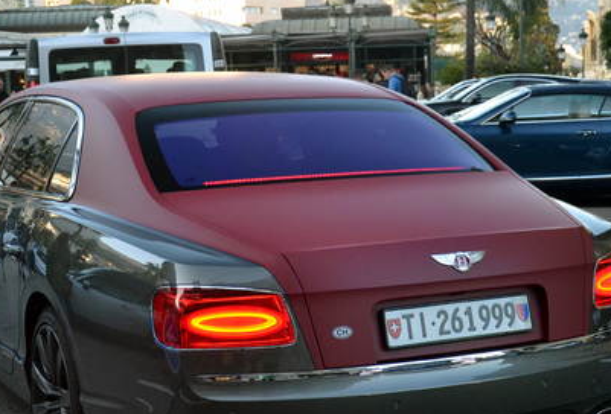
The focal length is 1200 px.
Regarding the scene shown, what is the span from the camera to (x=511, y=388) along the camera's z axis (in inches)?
139

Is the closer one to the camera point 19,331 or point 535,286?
point 535,286

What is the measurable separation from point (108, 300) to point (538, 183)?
11.5 meters

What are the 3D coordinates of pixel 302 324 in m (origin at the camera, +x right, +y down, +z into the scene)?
(-0.01, 0.34, 3.41)

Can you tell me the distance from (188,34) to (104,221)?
10686 mm

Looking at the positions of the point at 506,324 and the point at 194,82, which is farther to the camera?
the point at 194,82

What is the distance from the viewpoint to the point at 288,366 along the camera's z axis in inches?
134

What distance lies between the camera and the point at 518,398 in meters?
3.55

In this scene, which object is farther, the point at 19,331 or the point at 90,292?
the point at 19,331

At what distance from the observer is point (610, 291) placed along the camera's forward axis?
3.86 metres

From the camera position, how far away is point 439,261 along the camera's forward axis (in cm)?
353

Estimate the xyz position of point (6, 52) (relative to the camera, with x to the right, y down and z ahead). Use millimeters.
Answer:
(-12813, -6630, 51815)

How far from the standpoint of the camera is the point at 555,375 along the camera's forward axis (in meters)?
3.62

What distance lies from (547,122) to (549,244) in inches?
443

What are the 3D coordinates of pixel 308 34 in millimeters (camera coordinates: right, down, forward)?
(163, -9333, 65390)

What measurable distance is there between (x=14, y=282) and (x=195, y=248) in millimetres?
1313

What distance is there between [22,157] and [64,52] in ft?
32.2

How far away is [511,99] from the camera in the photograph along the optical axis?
15.0 meters

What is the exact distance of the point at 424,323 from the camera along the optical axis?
3.51 meters

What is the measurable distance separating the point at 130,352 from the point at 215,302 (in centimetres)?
36

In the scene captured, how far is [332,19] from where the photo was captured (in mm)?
37590
